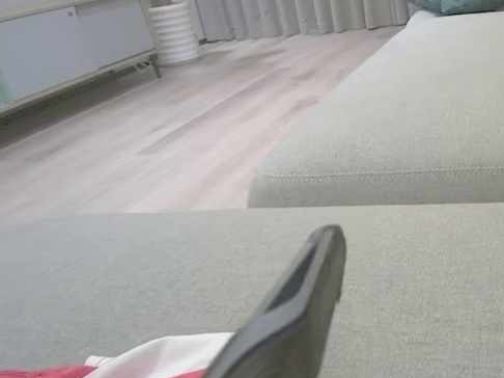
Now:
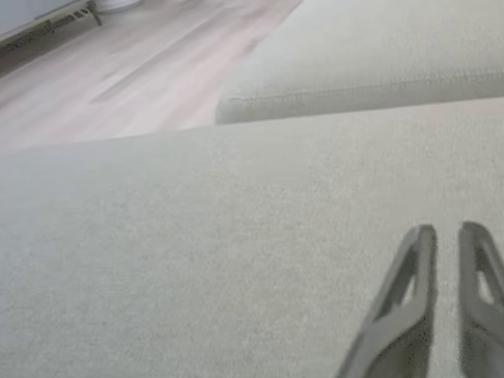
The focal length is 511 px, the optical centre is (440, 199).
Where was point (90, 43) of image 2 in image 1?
[148, 94]
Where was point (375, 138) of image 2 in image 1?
[408, 247]
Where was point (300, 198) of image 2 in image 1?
hidden
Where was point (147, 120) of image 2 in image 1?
[189, 176]
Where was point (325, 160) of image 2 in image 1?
[351, 271]
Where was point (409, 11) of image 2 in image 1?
[453, 96]
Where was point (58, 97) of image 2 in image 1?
[110, 145]
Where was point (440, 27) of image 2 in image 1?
[484, 115]
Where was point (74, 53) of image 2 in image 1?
[131, 103]
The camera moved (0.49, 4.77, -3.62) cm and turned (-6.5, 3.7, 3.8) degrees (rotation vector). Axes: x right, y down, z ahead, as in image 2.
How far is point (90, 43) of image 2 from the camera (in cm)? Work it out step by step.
In image 1: (148, 94)
Lens distortion: too large to triangulate
Depth by eye ≈ 253.1 cm
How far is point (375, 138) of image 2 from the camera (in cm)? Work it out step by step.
In image 1: (408, 247)
Lens distortion: small
Corrected for the turn = (408, 247) rotated by (6.5, -3.7, -3.8) degrees = (376, 192)
Parallax in y = 192 - 138 = 54 px
Pixels from centre = 192 - 199 = -7 px
Depth = (focal length * move down - pixels from centre * move ahead) / parallax = (511 * 4.77 - (-7) * (-3.62)) / 54 = (2437.47 - 25.34) / 54 = 2412.13 / 54 = 44.7 cm
